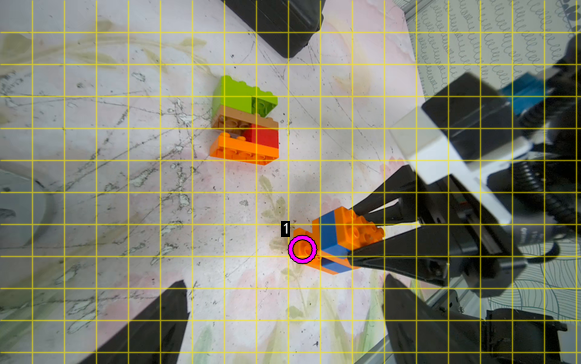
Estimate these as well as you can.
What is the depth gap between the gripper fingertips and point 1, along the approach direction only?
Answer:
9.3 cm.
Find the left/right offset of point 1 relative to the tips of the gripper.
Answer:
Right 1.7 cm.
